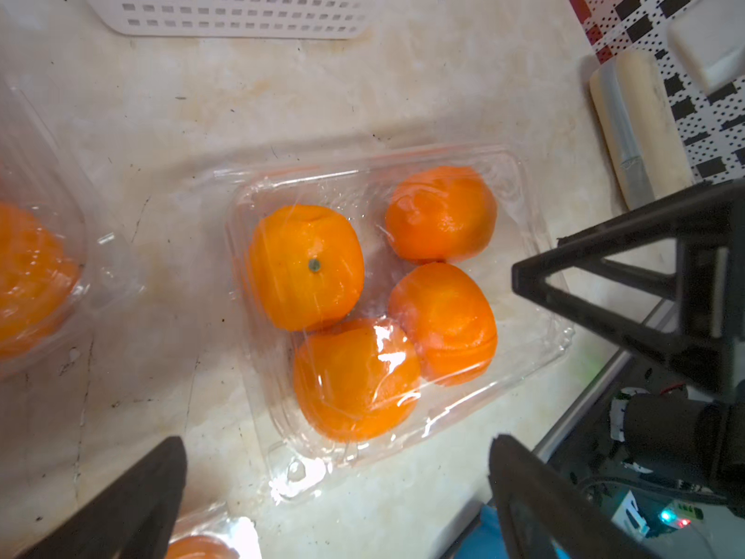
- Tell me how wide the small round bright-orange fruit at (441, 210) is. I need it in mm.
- Around 76 mm across.
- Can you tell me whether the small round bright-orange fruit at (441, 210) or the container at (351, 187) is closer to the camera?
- The small round bright-orange fruit is in front.
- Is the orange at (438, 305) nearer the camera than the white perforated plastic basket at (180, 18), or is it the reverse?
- The orange sits closer.
